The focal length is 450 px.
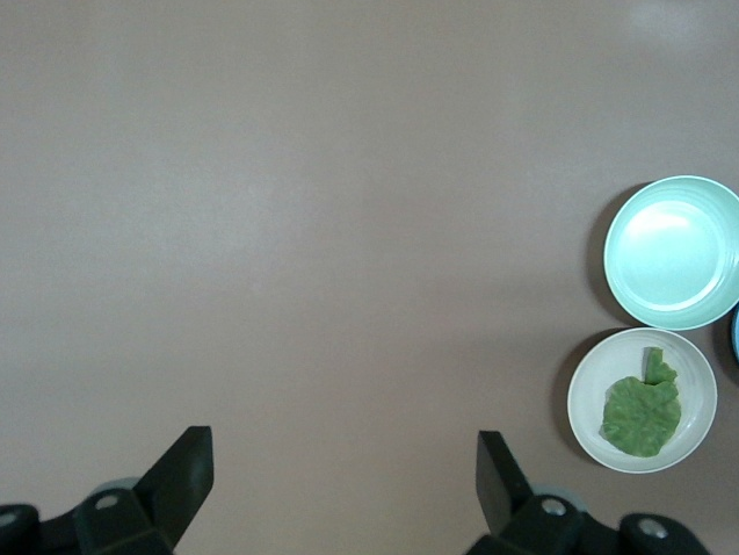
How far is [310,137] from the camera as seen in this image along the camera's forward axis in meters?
0.583

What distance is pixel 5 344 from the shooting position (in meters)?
0.605

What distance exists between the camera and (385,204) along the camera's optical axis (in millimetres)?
589

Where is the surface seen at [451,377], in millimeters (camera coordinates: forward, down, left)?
(606, 136, -111)

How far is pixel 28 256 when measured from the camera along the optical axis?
59.6 cm

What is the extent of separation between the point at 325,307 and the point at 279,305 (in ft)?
0.203

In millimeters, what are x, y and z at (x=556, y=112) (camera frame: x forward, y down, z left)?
(579, -214, -242)

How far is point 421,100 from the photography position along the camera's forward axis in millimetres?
578

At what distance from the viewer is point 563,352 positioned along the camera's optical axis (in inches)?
23.74

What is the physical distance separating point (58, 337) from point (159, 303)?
0.146 m

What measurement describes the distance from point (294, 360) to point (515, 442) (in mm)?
324

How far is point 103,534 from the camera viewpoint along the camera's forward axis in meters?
0.097

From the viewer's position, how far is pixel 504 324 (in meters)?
0.600

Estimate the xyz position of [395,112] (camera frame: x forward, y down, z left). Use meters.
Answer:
(0.580, -0.213, -0.033)

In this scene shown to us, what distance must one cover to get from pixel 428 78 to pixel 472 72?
57 millimetres

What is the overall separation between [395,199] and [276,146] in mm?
167

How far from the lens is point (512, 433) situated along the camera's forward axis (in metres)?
0.612

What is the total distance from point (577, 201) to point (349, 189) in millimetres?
299
